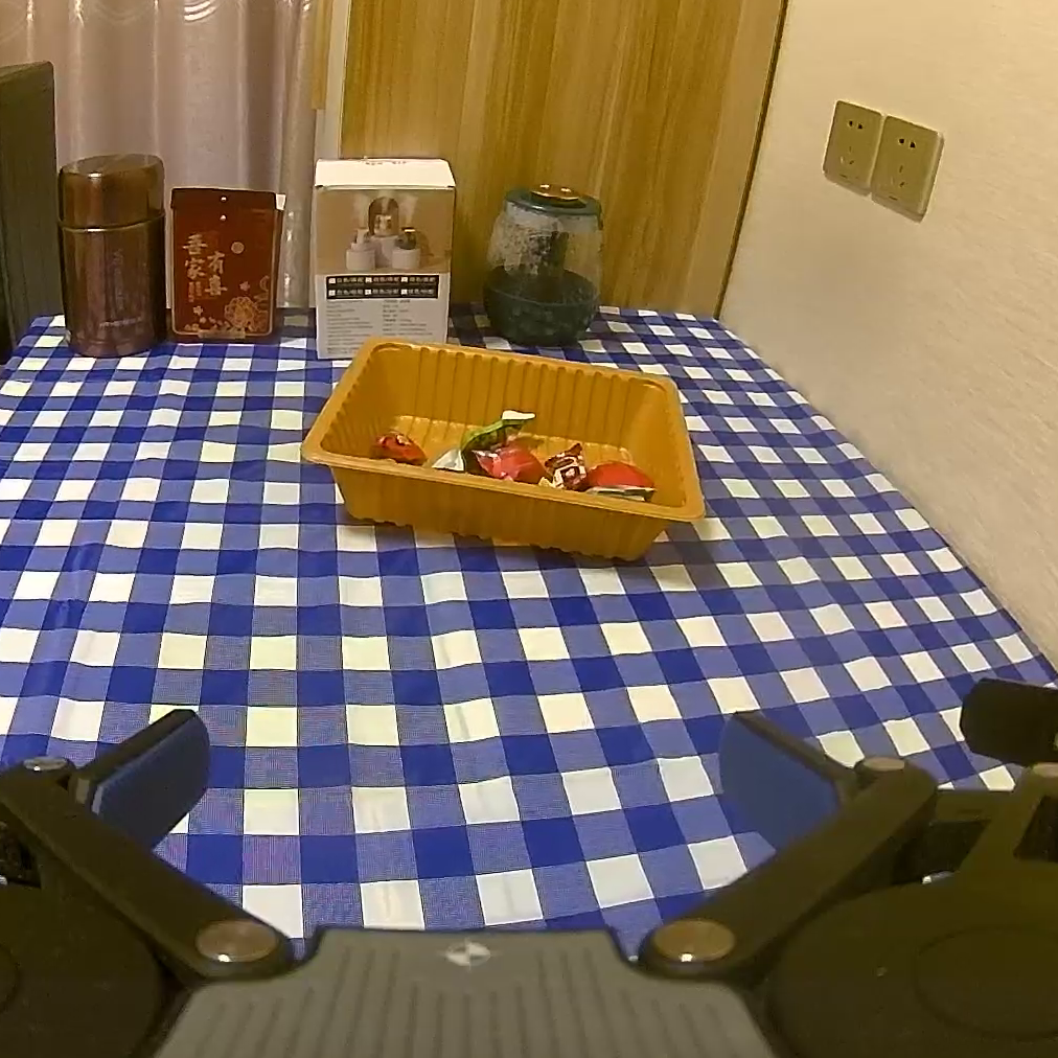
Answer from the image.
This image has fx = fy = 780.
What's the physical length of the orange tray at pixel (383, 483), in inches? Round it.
11 inches
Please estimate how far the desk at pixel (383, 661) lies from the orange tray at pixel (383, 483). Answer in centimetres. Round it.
13 centimetres
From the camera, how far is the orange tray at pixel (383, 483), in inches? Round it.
21 inches
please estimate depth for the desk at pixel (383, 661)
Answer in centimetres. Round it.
46 centimetres
